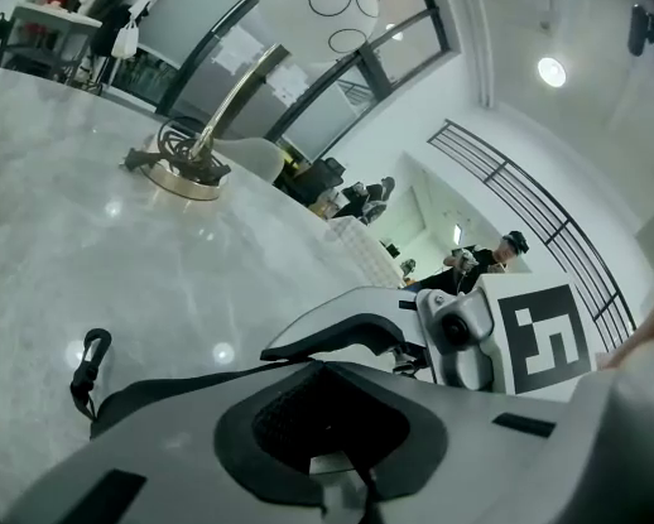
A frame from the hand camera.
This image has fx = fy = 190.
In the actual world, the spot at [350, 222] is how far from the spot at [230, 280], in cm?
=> About 148.0 cm.
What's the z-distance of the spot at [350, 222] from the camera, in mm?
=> About 1601 mm.
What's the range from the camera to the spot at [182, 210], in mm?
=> About 202 mm.
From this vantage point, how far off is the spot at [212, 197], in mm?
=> About 260 mm.
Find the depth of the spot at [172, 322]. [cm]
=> About 12.0 cm.
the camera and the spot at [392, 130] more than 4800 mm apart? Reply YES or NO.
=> NO.
